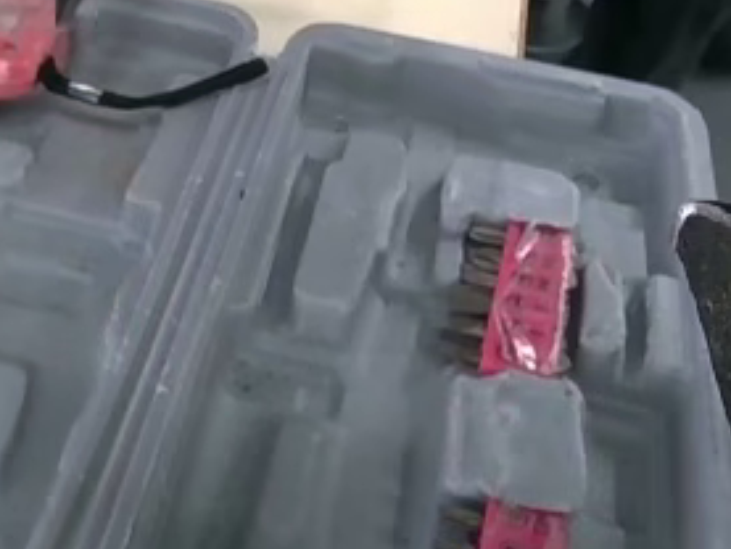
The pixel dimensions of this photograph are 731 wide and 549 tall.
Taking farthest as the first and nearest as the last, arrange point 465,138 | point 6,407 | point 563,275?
point 465,138
point 563,275
point 6,407

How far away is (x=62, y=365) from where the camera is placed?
23.3cm

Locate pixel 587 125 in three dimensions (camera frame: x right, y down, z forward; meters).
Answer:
(0.063, -0.044, 0.306)

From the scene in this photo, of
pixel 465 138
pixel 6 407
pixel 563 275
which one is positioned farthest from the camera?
pixel 465 138

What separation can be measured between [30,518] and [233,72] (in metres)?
0.135

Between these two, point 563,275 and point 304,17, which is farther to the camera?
point 304,17

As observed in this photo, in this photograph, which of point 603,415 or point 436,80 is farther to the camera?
point 436,80

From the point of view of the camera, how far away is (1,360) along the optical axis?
0.230 meters

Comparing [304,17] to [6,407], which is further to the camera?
[304,17]

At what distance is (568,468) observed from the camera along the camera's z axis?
225mm

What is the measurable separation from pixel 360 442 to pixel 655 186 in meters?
0.123

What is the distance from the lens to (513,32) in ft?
1.151

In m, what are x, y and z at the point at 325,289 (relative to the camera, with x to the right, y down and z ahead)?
(-0.010, 0.003, 0.252)

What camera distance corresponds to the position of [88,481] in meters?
0.209

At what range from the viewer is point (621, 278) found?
0.271 m

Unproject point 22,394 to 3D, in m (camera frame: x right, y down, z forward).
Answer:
(-0.075, 0.026, 0.224)

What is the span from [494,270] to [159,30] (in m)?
0.124

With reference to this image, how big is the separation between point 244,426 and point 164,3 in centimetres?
14.0

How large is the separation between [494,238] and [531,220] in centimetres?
1.1

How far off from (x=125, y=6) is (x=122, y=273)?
9.7cm

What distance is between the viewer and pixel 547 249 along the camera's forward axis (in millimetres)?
264

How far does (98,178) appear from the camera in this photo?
0.269 metres

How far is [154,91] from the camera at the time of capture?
0.294 meters
